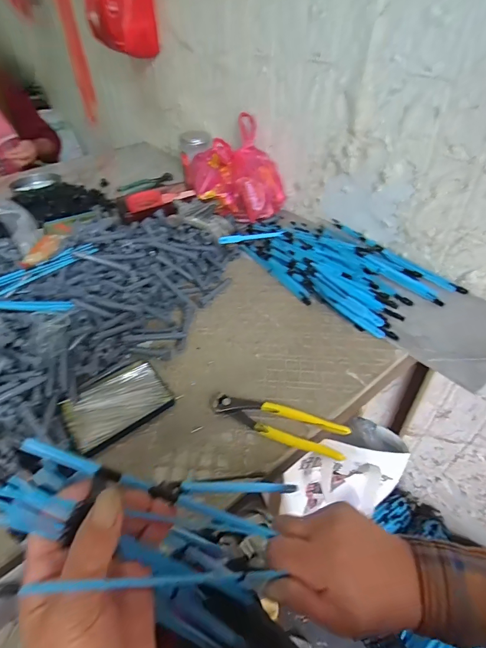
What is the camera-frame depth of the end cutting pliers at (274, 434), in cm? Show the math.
Opposite edges: (213, 409), (341, 453)
Real size parallel to the image plane: about 16.8 cm
Size in pixels = sqrt((341 - 213)^2 + (453 - 409)^2) = 135 px
Focal length: about 360 px
Distance from the camera = focal length * real size / size in pixels = 360 * 16.8 / 135 = 44.8 cm
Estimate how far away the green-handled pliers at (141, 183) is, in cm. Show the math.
Opposite edges: (117, 192), (173, 176)
Real size parallel to the image plane: about 16.3 cm
Size in pixels = sqrt((173 - 117)^2 + (192 - 176)^2) = 58 px
Distance from the camera = focal length * real size / size in pixels = 360 * 16.3 / 58 = 101.2 cm
